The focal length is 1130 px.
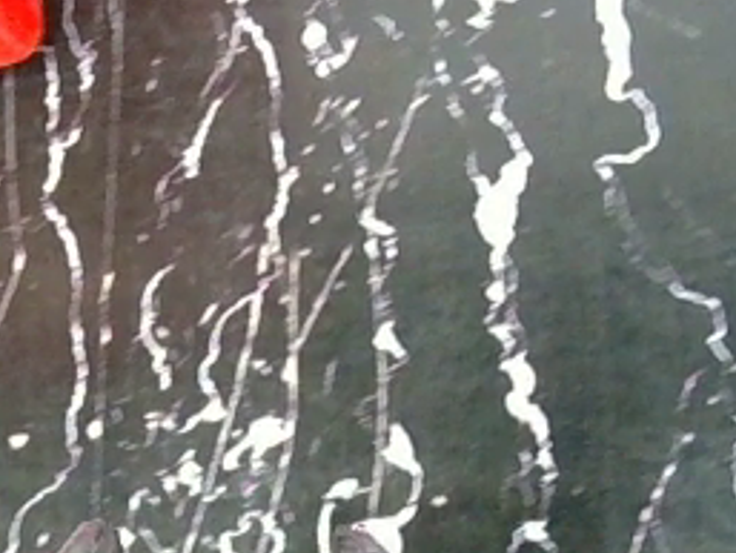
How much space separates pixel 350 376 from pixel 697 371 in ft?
0.32

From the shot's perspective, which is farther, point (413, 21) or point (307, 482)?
point (413, 21)

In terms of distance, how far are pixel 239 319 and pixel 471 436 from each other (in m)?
0.08

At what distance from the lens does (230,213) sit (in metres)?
0.36

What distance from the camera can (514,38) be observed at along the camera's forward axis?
0.36 metres

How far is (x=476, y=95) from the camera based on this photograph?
14.18 inches

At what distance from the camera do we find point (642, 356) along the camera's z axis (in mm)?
329

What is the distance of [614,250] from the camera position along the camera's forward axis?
13.36 inches

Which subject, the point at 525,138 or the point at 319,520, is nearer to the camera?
the point at 319,520

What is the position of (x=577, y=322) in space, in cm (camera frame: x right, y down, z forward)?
(6.0, 1.4, 33.5)

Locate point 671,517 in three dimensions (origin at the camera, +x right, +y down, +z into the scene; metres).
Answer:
(0.084, 0.067, 0.315)

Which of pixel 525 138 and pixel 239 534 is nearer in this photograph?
pixel 239 534

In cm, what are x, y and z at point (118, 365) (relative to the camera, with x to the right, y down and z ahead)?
(-8.0, 2.8, 35.4)

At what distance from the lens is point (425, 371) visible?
0.34 meters

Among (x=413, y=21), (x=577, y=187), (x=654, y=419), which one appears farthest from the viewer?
(x=413, y=21)

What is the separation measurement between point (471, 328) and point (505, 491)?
0.05 m

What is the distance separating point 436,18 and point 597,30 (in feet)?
0.16

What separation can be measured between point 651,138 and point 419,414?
10.6 centimetres

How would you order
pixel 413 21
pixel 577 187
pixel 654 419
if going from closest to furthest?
pixel 654 419 < pixel 577 187 < pixel 413 21

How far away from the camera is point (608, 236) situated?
0.34 m

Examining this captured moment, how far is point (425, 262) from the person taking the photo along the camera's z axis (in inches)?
13.68

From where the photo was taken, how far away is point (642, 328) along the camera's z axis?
0.33 metres

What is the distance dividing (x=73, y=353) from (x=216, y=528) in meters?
0.08
